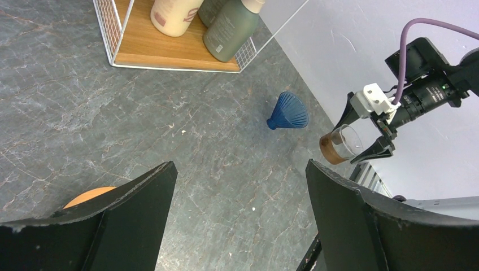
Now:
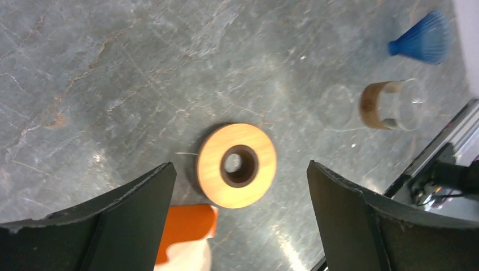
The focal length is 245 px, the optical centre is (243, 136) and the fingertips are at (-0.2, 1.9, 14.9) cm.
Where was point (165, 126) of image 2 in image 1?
[15, 197]
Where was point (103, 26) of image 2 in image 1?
out of view
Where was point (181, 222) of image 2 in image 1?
out of view
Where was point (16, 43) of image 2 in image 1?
out of view
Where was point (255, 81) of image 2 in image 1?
[132, 151]
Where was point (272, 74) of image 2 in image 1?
[152, 145]
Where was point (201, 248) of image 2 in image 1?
out of view
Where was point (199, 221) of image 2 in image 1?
out of view
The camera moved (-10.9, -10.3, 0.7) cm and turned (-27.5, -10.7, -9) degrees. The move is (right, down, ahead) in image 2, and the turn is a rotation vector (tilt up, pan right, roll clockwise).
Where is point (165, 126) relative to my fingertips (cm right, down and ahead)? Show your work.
In image 1: (15, 197)
Lens distortion: small
With the camera's turn undone = (15, 197) rotated by (27.5, 10.7, 9) degrees = (86, 47)
Disparity in x = 86 - 165 = -79 px
Pixels from centre = 86 - 243 = -157 px
Depth = (focal length * move right - pixels from centre * move ahead) / disparity = (245 * (-10.9) - (-157) * 0.7) / (-79) = (-2670.5 - (-109.9)) / (-79) = -2560.6 / (-79) = 32.4 cm
Right of the camera = (x - centre x) * depth / focal length = (165 - 243) * 32.4 / 245 = -10.3 cm
Down from the camera = (y - centre y) * depth / focal length = (126 - 136) * 32.4 / 245 = -1.3 cm
Offset = (right, down, depth) - fingertips = (-10.3, -1.3, 32.4) - (-0.2, 1.9, 14.9) = (-10.1, -3.2, 17.5) cm
Would closing now pinch that exact spot? no
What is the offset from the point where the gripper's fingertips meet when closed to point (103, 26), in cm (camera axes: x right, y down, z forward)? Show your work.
In image 1: out of view, so can't triangulate
Estimated depth ~ 27.5 cm
Right of the camera ~ -16.0 cm
Down from the camera ~ -12.4 cm
Offset = (right, down, depth) - fingertips = (-16.0, -12.4, 27.5) - (-0.2, 1.9, 14.9) = (-15.8, -14.3, 12.6) cm
Would closing now pinch that exact spot? no
